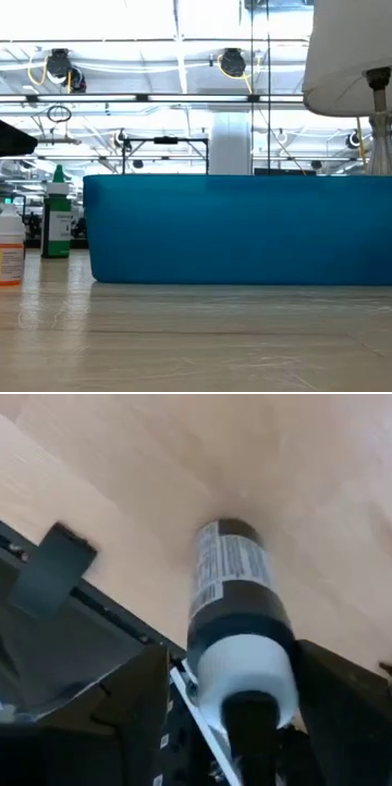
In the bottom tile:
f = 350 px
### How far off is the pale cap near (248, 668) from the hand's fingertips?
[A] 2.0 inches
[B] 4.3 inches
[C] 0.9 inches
C

